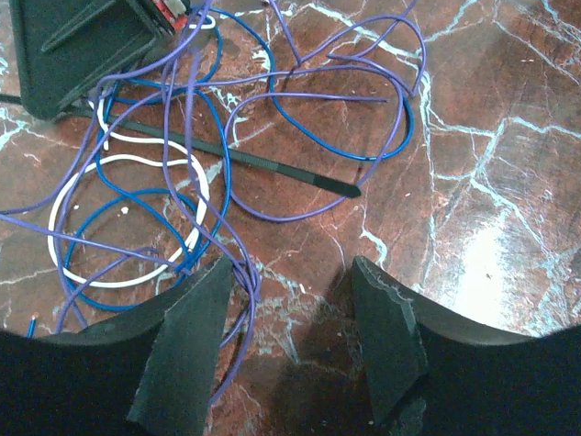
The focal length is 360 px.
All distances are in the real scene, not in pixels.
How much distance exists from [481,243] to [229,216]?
113mm

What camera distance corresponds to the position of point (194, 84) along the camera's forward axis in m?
0.20

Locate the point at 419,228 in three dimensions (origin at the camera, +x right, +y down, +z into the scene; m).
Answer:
(0.058, 0.005, 0.159)

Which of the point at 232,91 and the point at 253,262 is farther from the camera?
the point at 232,91

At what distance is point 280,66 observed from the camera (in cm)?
20.5

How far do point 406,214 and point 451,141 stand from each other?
0.05 m

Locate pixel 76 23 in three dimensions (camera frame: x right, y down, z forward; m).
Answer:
(-0.098, -0.090, 0.164)

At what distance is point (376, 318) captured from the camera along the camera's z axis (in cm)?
10.8

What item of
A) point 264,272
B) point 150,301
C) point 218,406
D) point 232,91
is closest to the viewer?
point 150,301

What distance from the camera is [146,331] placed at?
0.07 metres

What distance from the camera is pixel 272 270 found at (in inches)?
6.09

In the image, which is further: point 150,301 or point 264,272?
point 264,272

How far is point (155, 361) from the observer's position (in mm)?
70

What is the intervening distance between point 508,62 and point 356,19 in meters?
0.09

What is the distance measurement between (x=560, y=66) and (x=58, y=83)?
0.867 ft

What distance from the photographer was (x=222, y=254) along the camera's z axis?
0.521 feet

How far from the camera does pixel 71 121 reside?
7.70 inches
